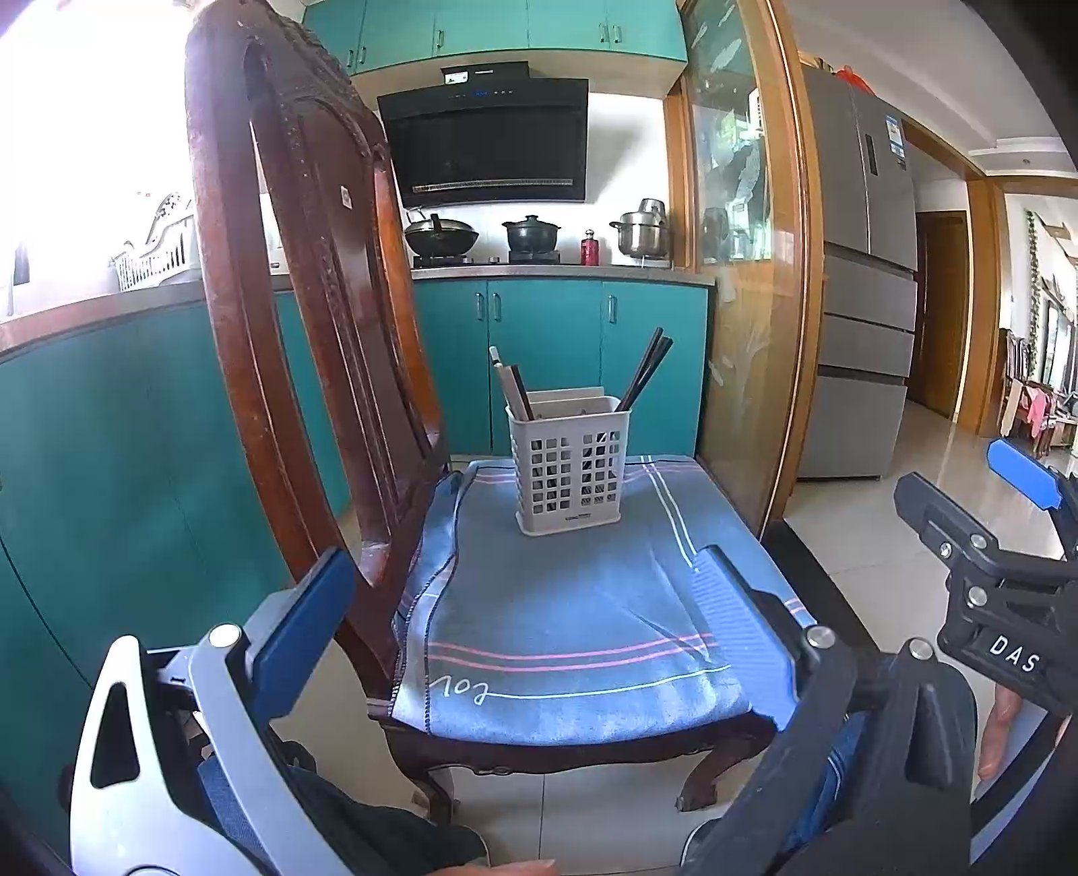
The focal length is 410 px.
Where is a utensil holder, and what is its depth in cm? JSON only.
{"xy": [571, 451], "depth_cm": 48.3}
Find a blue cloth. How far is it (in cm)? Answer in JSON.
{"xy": [581, 637], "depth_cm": 34.6}
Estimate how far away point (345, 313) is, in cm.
32.6
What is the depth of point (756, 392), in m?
1.115
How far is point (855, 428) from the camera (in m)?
1.331
